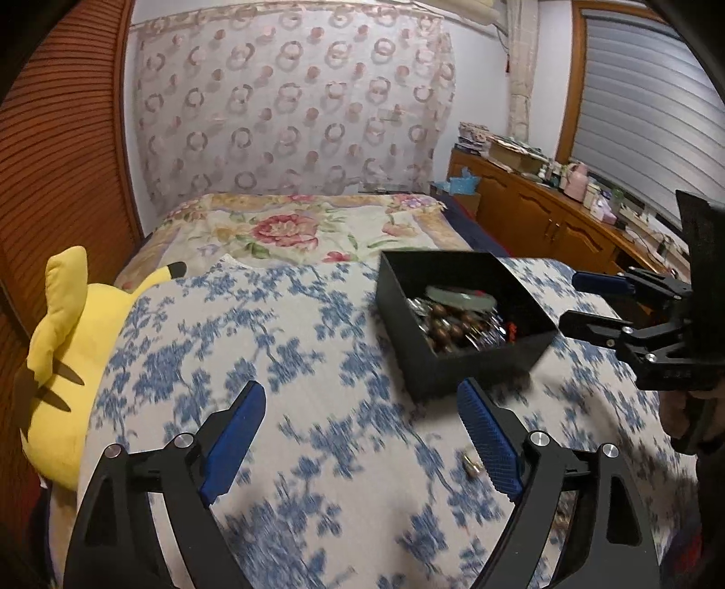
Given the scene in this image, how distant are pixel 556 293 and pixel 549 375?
6.86 inches

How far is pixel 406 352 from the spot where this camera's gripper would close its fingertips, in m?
0.085

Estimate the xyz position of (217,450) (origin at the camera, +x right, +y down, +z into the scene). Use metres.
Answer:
(-0.044, 0.043, 0.068)

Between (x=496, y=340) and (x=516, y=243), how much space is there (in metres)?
1.593

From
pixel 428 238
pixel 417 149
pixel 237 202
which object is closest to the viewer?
pixel 428 238

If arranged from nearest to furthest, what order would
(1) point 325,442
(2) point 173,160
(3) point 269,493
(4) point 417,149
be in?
(3) point 269,493, (1) point 325,442, (2) point 173,160, (4) point 417,149

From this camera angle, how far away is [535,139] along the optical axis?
1507 millimetres

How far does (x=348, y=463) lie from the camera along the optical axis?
16.1 centimetres

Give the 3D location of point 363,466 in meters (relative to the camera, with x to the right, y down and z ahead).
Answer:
(0.001, 0.102, 0.160)

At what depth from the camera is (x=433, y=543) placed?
12.0 centimetres

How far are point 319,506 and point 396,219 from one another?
44.83 inches

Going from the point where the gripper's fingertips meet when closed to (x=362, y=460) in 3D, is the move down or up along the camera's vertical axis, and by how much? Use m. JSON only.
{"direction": "down", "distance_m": 0.065}

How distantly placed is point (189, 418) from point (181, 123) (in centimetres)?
203.2

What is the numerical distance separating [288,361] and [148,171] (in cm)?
213.2

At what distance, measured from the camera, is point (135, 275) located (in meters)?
0.632

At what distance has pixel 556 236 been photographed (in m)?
1.206

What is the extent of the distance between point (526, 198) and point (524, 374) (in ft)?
5.173

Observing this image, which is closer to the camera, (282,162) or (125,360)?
(125,360)

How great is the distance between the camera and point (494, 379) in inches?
8.18

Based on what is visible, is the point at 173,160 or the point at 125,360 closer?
the point at 125,360

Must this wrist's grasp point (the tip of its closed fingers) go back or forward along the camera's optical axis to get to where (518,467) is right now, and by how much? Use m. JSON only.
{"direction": "back", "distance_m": 0.070}

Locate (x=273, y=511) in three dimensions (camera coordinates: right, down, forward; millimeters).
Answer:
(-54, 123, 129)

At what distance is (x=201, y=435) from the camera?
0.072m

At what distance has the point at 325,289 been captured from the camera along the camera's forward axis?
0.295 m

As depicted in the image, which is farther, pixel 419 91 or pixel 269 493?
pixel 419 91

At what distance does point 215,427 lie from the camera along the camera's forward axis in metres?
0.077

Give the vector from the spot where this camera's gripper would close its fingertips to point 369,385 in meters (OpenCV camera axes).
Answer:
(0.006, 0.024, 0.079)
